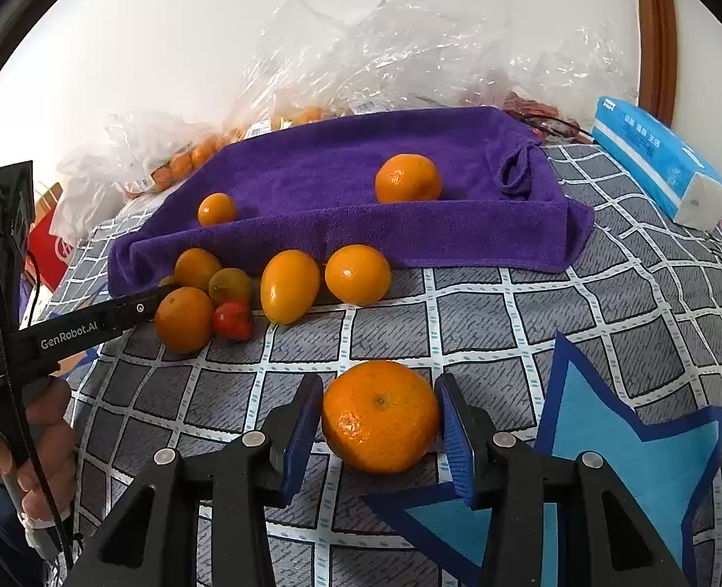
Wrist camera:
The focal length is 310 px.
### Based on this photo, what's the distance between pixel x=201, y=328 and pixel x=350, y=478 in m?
about 0.110 m

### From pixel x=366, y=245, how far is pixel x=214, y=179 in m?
about 0.241 m

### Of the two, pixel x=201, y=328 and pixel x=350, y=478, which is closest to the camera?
pixel x=350, y=478

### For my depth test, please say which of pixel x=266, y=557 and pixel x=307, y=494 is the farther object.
pixel x=307, y=494

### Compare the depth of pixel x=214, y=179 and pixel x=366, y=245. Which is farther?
pixel x=214, y=179

